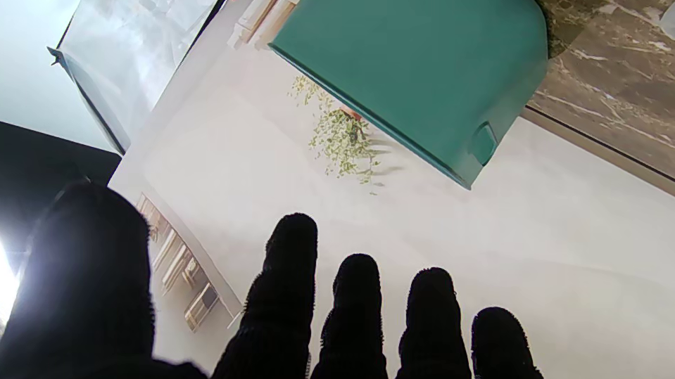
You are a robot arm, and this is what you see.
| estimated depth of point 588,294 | 20.7 in |
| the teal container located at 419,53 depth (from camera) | 12.6 in |
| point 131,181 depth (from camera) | 48.7 in |
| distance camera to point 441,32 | 12.4 in |
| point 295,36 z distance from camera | 15.1 in |
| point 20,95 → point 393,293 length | 140.1 in |
